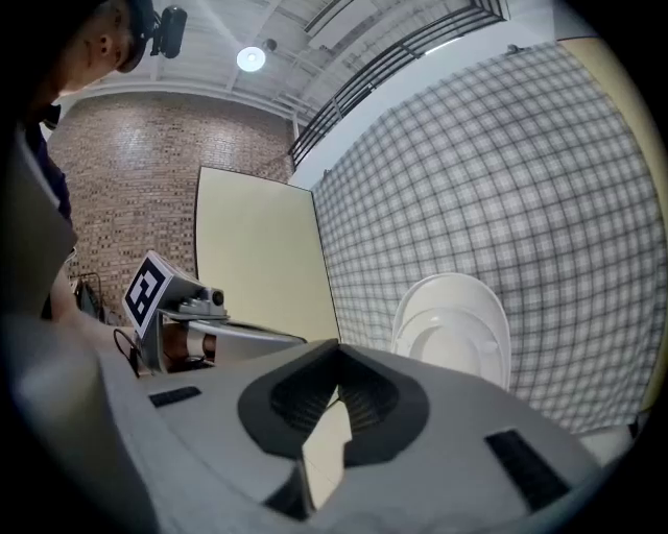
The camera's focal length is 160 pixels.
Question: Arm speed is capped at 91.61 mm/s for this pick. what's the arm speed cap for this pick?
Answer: The arm speed is capped at 91.61 mm/s.

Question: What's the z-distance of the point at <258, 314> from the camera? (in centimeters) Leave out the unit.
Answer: 83.9

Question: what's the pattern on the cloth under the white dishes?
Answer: Grey and white plaid

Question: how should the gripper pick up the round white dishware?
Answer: Pinch it gently by the rim and keep it level while lifting.

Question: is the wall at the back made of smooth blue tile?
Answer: No, it's brown brick.

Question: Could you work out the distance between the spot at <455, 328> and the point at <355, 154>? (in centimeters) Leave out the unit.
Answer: 97.7

